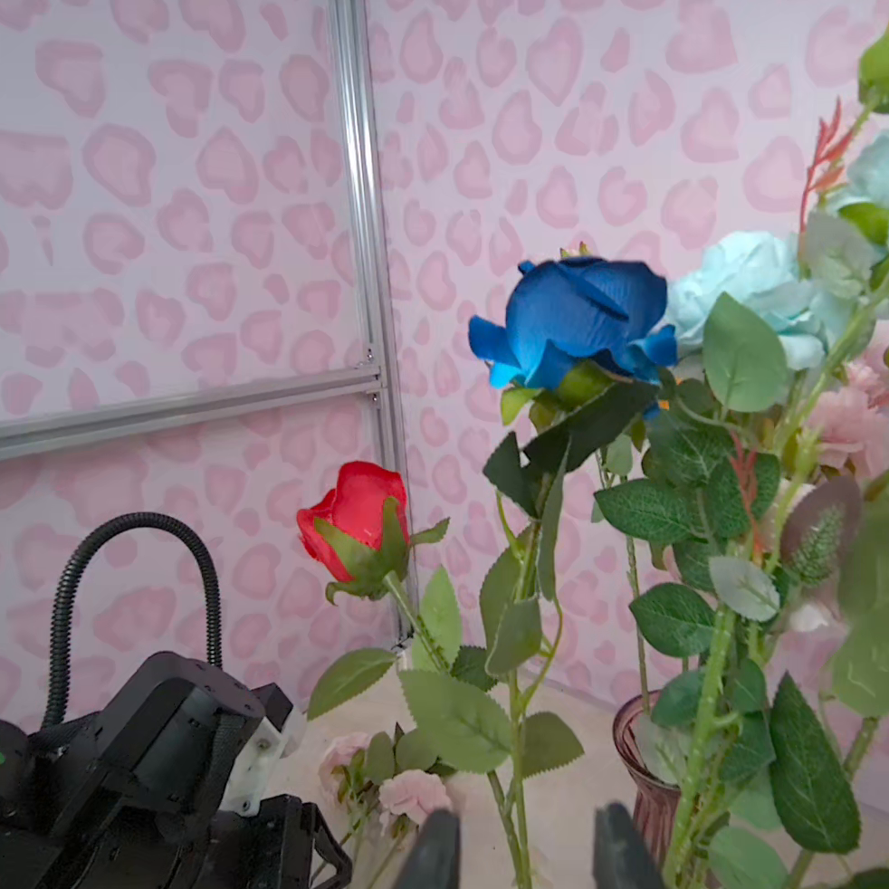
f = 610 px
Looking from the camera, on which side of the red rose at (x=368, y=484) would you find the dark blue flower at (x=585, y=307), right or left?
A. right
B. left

A. right

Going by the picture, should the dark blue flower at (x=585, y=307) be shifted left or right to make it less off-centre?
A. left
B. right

A. left

